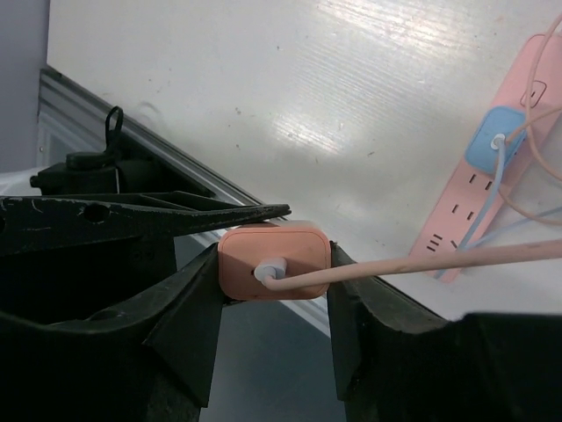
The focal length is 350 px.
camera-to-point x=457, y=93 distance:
29.2cm
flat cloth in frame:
no
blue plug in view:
yes
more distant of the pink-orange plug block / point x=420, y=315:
the pink-orange plug block
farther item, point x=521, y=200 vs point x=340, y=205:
point x=340, y=205
